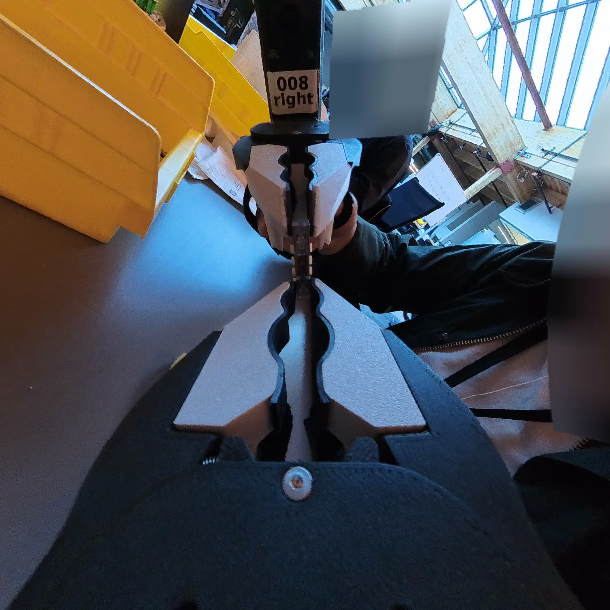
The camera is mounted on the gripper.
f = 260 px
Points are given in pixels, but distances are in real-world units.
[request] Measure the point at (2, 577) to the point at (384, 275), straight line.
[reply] About 46.1 centimeters
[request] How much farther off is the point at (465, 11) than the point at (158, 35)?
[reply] About 451.8 centimeters
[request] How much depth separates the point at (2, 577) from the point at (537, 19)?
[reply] About 435.6 centimeters
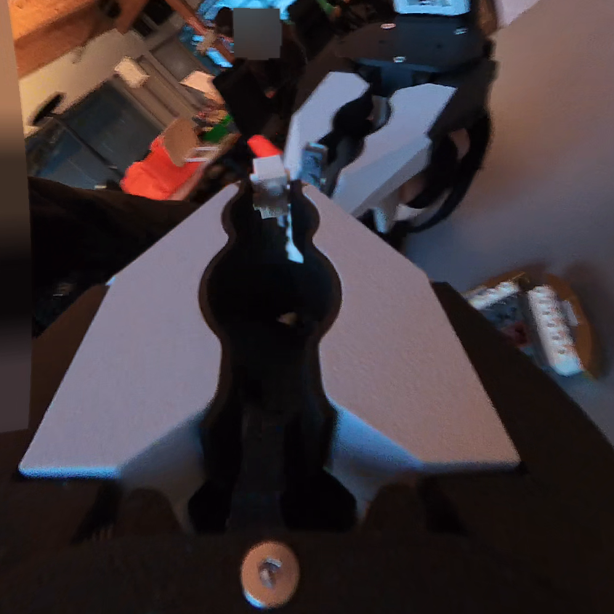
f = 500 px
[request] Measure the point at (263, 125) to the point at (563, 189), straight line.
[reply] About 262.7 centimeters
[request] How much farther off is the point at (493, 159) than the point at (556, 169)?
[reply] About 6.7 centimeters
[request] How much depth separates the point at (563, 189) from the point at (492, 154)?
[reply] About 9.2 centimeters
